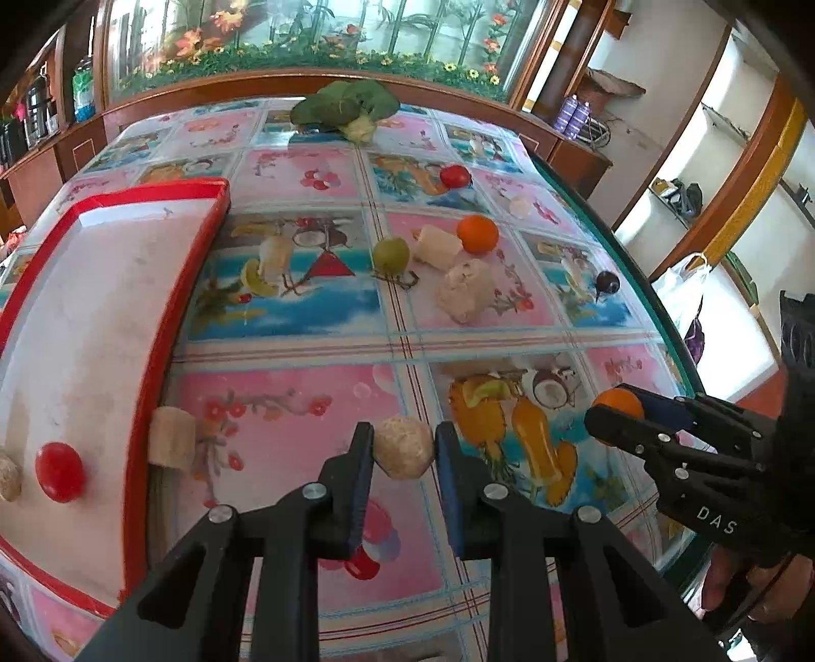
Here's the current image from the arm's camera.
1. Suppose one were moved onto the camera's line of sight to the other, both keeping their distances. Which of the red fruit located at (454,175) or the green fruit located at (391,253) would do the blocking?
the green fruit
2. For which would a laser rangefinder at the camera measure a longer light flight time: the green fruit located at (391,253) or the red fruit located at (454,175)?
the red fruit
